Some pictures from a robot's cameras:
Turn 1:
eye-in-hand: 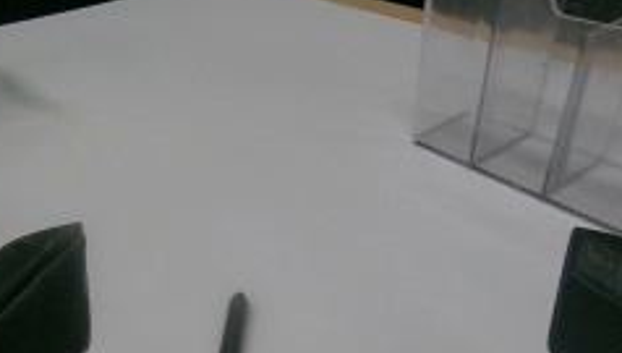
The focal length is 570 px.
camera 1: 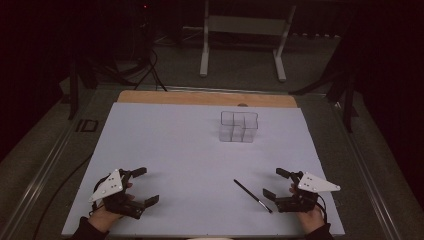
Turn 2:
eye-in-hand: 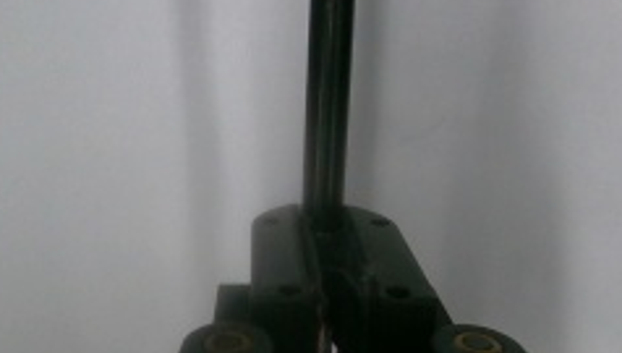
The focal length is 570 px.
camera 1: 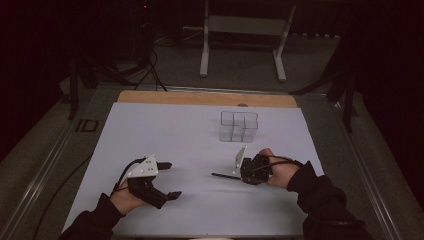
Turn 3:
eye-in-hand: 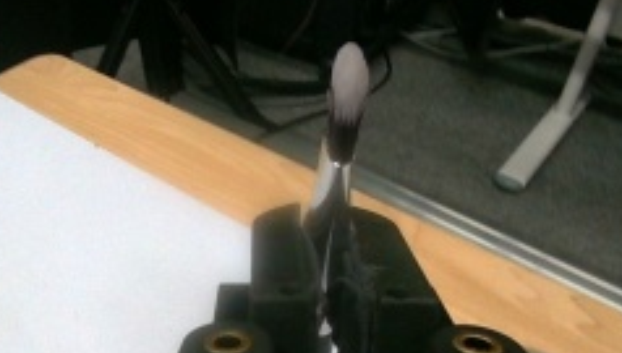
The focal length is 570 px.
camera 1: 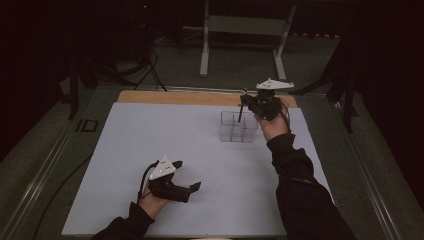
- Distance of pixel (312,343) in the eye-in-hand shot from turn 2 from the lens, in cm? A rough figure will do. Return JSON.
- {"answer_cm": 8}
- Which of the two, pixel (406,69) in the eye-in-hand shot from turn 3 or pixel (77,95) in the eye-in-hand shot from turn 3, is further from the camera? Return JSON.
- {"answer": "pixel (406,69) in the eye-in-hand shot from turn 3"}
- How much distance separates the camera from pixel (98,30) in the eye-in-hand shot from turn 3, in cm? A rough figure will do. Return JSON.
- {"answer_cm": 156}
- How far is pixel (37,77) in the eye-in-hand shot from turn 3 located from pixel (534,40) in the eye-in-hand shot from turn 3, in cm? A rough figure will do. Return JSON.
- {"answer_cm": 182}
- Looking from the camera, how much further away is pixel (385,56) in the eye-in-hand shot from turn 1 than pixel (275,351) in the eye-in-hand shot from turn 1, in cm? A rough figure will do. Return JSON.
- {"answer_cm": 27}
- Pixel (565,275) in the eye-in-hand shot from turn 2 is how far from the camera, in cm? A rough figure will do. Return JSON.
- {"answer_cm": 17}
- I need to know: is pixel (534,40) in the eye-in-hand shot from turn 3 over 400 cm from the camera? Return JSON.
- {"answer": false}
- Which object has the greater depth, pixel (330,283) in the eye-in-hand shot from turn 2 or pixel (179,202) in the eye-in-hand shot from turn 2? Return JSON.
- {"answer": "pixel (179,202) in the eye-in-hand shot from turn 2"}
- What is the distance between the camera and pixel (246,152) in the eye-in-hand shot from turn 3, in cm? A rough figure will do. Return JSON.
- {"answer_cm": 49}
